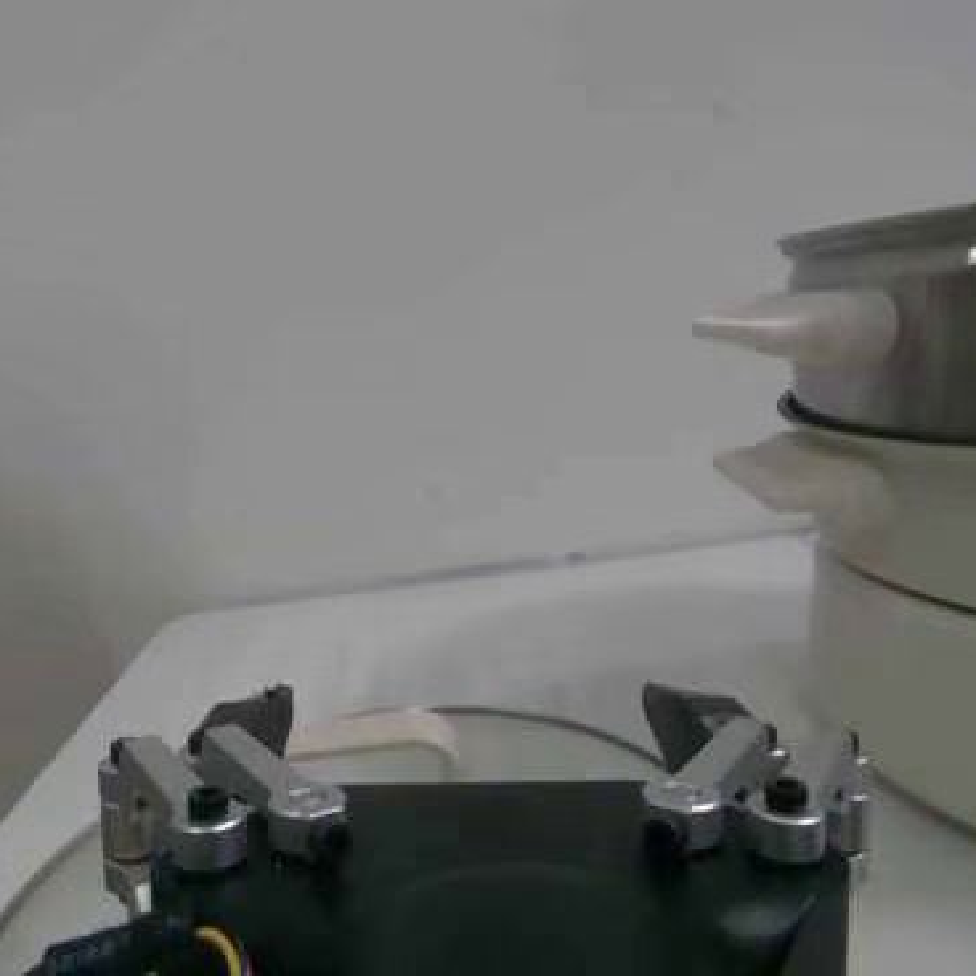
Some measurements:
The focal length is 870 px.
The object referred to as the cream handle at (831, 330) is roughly 7 cm long.
